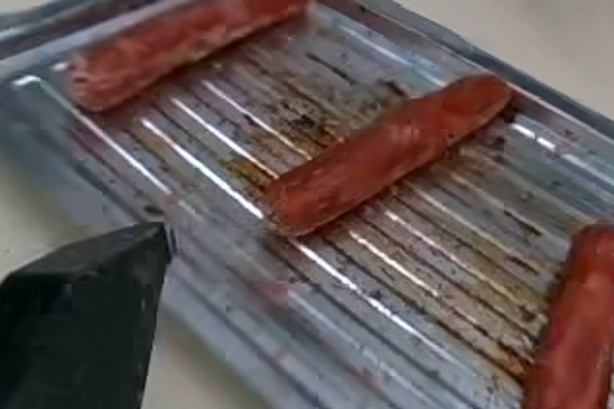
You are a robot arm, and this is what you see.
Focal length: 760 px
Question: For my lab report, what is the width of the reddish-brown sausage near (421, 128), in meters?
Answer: Around 0.017 m

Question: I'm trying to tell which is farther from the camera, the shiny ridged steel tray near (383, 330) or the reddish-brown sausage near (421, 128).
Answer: The reddish-brown sausage

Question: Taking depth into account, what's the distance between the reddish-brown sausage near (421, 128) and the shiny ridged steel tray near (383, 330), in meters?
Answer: Around 0.061 m

